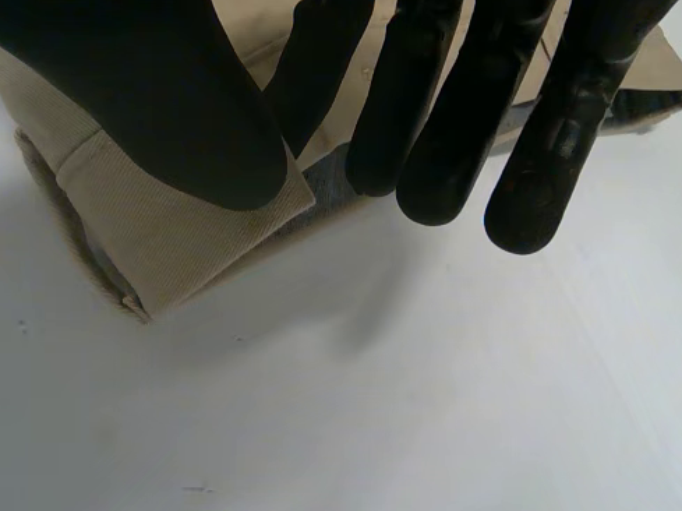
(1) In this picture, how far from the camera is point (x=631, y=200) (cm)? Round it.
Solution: 29 cm
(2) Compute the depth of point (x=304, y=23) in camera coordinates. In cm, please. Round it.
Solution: 15 cm
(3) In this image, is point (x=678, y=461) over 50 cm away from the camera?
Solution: no
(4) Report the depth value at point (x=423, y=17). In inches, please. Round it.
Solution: 5 in
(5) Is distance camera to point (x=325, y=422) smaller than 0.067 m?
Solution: no
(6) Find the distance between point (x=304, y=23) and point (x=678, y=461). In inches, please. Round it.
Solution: 9 in
